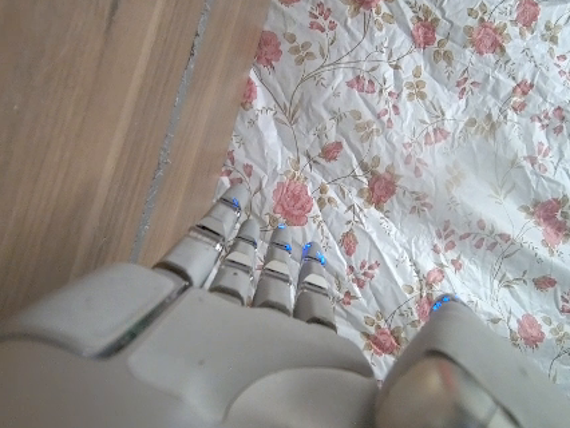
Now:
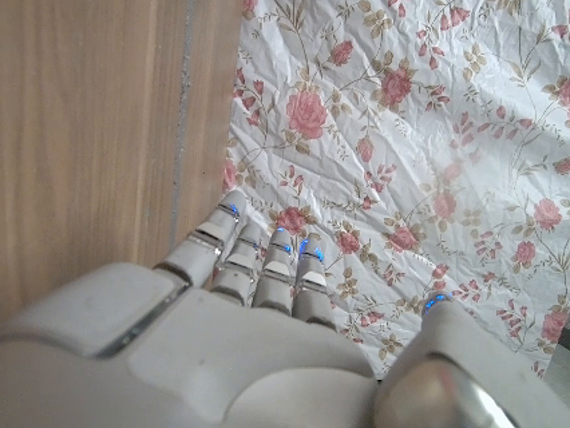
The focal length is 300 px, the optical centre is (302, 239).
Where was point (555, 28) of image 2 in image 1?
[527, 158]
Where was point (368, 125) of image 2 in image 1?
[353, 220]
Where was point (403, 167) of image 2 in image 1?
[386, 266]
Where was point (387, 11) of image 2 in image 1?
[376, 122]
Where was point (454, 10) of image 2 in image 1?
[436, 129]
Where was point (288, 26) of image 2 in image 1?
[283, 121]
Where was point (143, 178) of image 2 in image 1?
[84, 260]
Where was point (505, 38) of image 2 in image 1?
[482, 159]
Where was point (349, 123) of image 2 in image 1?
[335, 216]
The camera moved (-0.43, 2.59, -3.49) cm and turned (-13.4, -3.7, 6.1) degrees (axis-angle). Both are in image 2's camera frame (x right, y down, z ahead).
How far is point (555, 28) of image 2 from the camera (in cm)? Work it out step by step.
Same point in image 1: (527, 158)
Lens distortion: small, but non-square pixels can throw off triangulation
Depth by eye ≈ 54.4 cm
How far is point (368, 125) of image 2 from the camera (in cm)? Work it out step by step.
Same point in image 1: (353, 220)
Lens distortion: small, but non-square pixels can throw off triangulation
Depth by eye ≈ 57.7 cm
